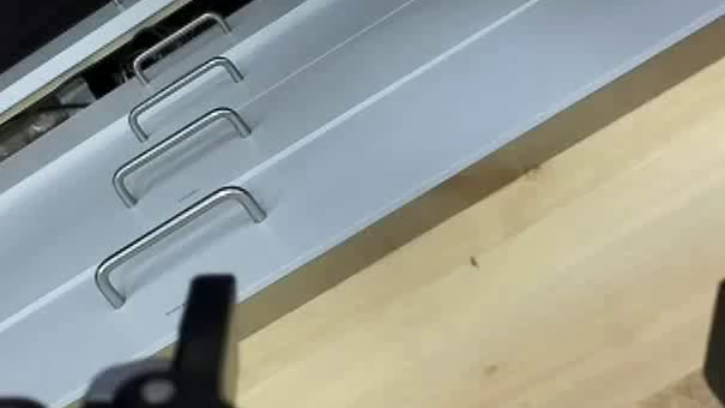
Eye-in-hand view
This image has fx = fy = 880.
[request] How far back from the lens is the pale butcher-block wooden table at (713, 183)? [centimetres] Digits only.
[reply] 42.3
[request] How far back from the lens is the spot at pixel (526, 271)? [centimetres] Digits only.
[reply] 42.5
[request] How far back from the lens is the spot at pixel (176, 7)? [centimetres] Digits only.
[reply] 97.1
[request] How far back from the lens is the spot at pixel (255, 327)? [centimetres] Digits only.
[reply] 41.8
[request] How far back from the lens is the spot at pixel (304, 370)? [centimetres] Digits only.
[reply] 42.6
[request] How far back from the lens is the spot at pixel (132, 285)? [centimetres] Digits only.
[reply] 52.7
